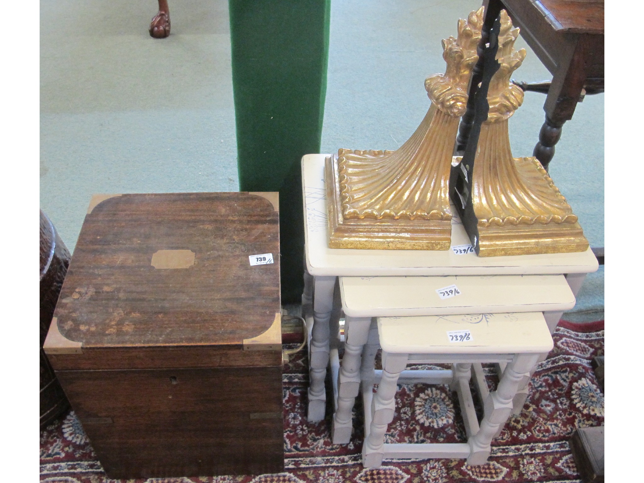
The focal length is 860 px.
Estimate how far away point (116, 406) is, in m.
1.493
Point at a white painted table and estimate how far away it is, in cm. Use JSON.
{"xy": [394, 265], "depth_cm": 144.5}
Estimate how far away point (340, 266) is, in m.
1.439
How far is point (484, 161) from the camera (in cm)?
145.0
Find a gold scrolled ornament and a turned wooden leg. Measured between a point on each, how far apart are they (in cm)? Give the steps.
Gold scrolled ornament: pixel (508, 180), depth ~ 147.2 cm
Turned wooden leg: pixel (319, 345), depth ~ 161.7 cm
Difference across the image ~ 43.8 cm
Depth difference = 161.7 - 147.2 = 14.5 cm
Straight-line distance = sqrt(difference across the image**2 + depth difference**2) = sqrt(43.8**2 + 14.5**2) = 46.1 cm
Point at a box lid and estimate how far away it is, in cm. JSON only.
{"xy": [172, 274], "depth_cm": 148.7}
